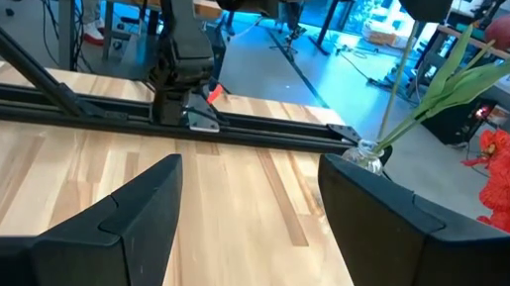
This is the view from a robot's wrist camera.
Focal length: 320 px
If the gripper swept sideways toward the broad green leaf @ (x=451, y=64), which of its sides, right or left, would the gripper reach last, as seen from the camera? Right
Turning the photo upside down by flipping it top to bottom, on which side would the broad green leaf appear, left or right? Right
